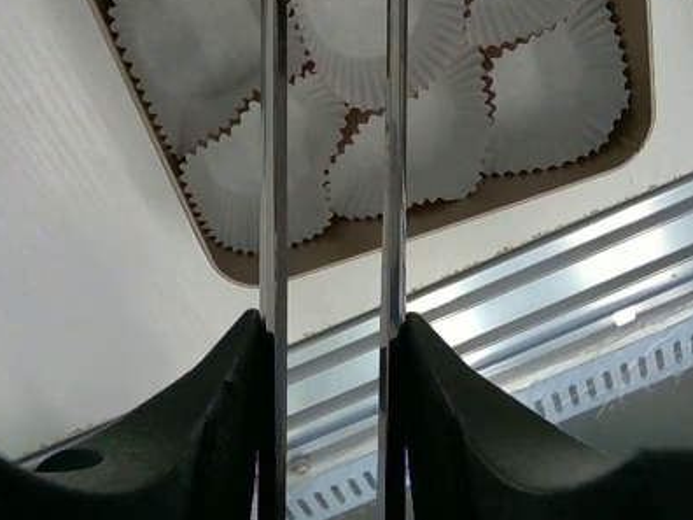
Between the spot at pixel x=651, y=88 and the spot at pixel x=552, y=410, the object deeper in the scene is the spot at pixel x=552, y=410.
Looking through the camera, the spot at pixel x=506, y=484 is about 61 millimetres away.
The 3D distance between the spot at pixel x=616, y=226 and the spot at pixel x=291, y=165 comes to 181 millimetres.
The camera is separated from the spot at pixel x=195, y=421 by 89 millimetres.
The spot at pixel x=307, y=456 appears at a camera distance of 400 millimetres.
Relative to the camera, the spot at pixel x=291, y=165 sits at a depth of 284 millimetres.
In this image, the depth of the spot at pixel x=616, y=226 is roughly 357 millimetres.
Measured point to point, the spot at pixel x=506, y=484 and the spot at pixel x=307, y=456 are 353 millimetres apart.
